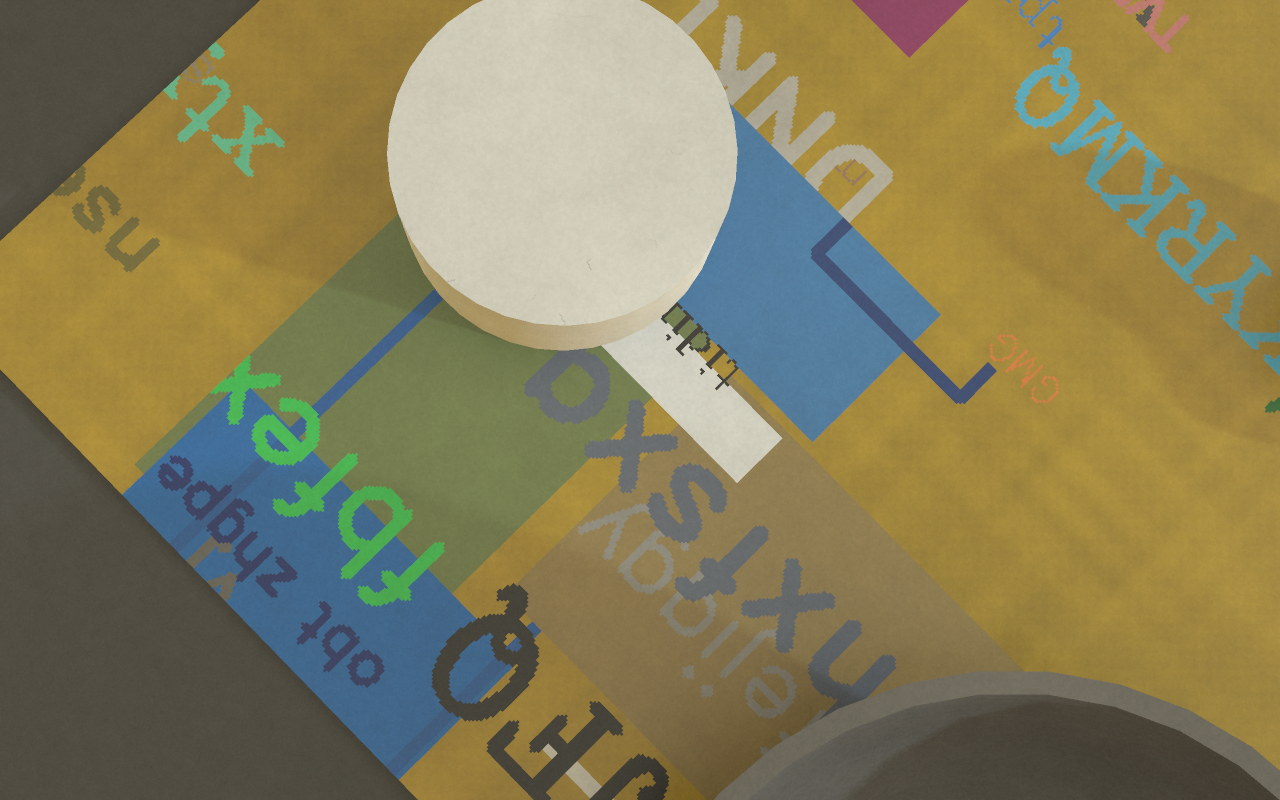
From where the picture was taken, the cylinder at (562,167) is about 28.5 centimetres away.
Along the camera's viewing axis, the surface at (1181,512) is 31.1 centimetres out.
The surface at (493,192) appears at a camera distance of 28.4 centimetres.
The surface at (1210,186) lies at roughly 31.7 centimetres from the camera.
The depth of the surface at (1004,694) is 26.8 centimetres.
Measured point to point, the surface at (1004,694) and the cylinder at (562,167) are 9.3 centimetres apart.
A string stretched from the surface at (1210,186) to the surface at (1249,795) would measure 9.6 centimetres.
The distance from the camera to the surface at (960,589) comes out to 30.9 centimetres.
